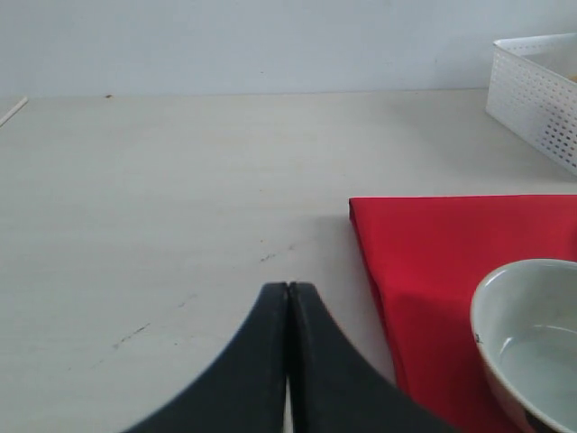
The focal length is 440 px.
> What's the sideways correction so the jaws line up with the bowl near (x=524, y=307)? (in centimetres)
Right by 14.9 centimetres
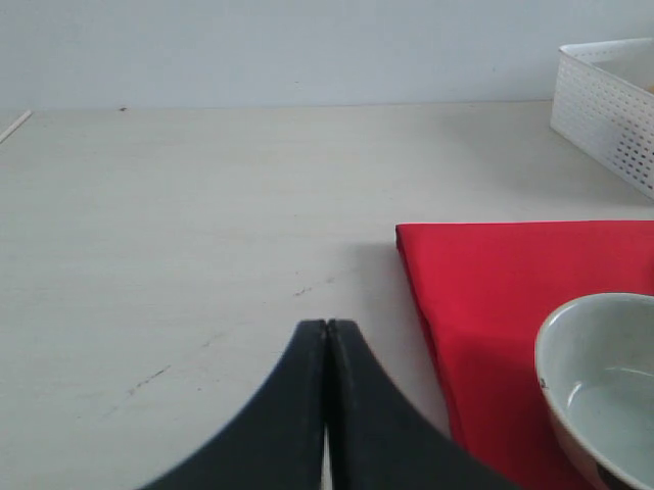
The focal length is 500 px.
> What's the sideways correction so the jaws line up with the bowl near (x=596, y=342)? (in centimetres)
Right by 15.0 centimetres
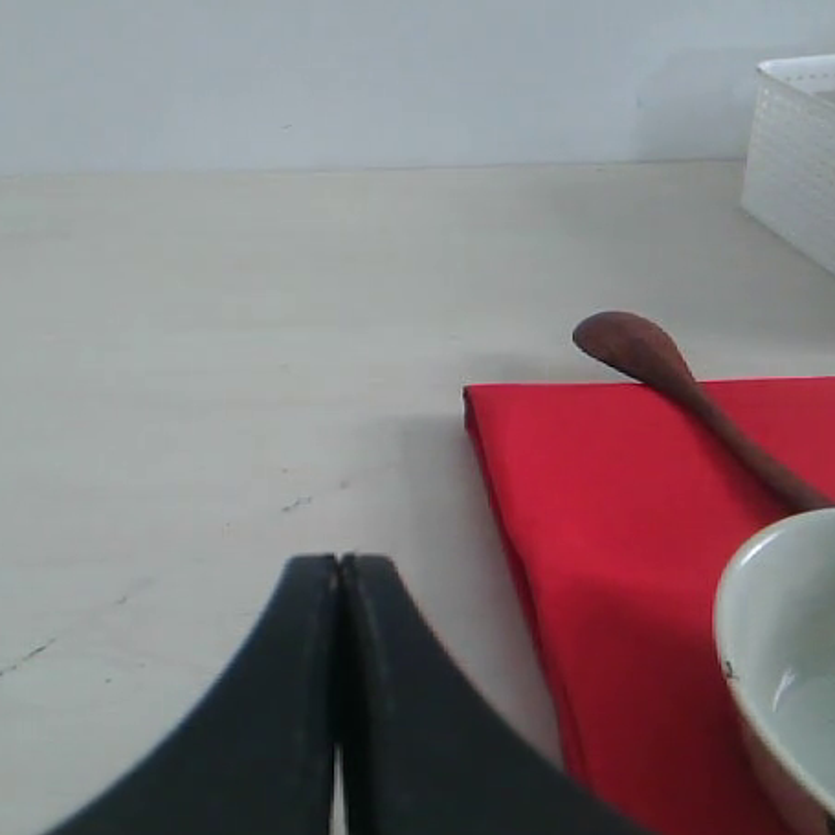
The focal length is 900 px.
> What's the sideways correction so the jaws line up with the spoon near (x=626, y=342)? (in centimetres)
Right by 14.1 centimetres
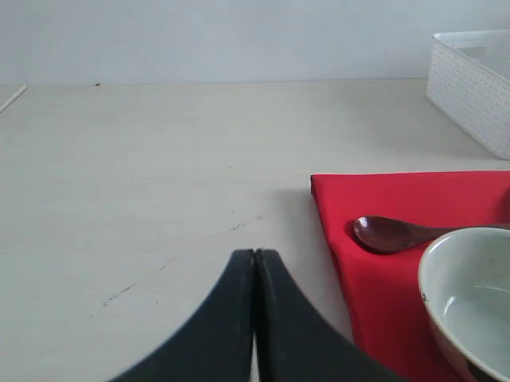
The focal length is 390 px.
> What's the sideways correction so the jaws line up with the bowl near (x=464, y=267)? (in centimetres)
Right by 15.2 centimetres
